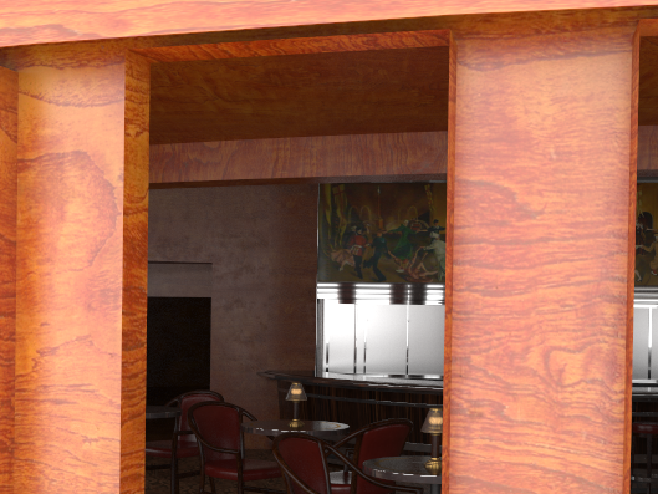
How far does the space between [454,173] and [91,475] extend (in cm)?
129

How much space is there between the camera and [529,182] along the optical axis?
2.79m

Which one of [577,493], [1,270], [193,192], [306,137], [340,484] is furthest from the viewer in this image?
[193,192]

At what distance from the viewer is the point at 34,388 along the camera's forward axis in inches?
122

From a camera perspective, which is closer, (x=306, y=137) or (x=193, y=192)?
(x=306, y=137)

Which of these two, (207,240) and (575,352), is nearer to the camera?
(575,352)

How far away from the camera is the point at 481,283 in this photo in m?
2.80

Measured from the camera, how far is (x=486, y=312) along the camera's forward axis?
2789mm

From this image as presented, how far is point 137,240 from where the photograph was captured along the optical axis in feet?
9.67

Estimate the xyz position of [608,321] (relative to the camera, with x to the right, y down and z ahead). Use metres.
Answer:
(0.68, 0.18, 2.73)

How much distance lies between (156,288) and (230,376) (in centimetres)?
167

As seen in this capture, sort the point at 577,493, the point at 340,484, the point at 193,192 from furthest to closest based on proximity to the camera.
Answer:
the point at 193,192 > the point at 340,484 > the point at 577,493

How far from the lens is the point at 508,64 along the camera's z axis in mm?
2821

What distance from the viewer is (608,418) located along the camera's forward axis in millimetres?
2719

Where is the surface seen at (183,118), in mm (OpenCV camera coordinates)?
(-661, -578, 5026)

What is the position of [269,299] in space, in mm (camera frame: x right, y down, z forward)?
(-786, 688, 14470)

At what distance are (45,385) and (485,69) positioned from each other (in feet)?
4.84

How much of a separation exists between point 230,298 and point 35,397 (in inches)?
449

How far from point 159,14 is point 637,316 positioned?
1279 cm

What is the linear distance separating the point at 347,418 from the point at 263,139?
7.65 meters

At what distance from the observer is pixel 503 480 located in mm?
2755

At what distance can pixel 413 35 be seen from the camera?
275 centimetres

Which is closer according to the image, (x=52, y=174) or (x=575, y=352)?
(x=575, y=352)
